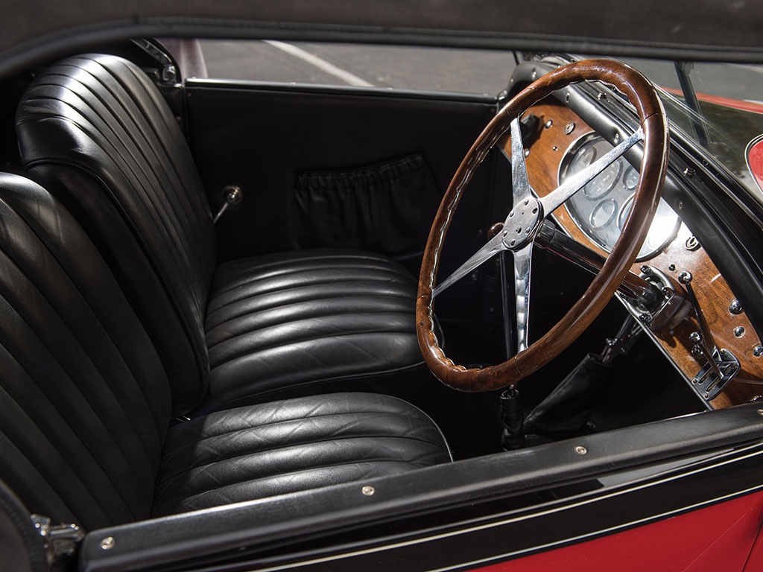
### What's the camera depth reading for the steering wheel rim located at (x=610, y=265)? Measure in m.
1.19 m

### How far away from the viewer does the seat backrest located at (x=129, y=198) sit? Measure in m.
1.38 m

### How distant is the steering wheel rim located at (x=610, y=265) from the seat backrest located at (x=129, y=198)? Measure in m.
0.61 m

